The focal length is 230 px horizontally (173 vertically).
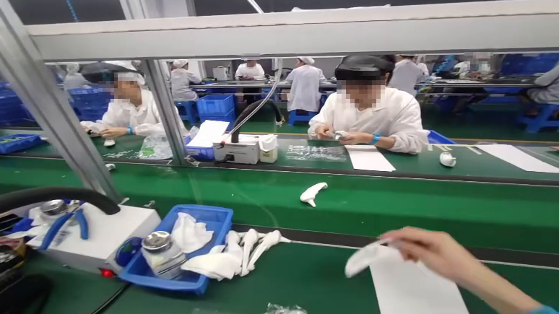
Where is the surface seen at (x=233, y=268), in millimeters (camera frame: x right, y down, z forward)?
(-79, 253, 368)

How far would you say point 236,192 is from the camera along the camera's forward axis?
93.9 centimetres

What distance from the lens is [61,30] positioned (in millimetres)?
294

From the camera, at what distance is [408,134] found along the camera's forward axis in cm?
94.1

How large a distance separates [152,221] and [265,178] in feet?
1.765

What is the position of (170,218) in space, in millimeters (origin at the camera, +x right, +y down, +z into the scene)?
(-243, 181, 471)

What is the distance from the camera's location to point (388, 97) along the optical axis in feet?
3.150

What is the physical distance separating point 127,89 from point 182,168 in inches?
30.28

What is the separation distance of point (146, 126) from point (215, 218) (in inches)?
33.60

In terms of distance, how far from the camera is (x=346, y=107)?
1065 millimetres

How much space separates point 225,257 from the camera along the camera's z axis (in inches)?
14.56

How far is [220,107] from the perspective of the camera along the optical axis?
3.347 meters

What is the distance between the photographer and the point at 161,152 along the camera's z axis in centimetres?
90.8

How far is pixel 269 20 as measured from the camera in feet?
0.915

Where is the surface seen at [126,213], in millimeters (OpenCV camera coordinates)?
(-296, 145, 400)
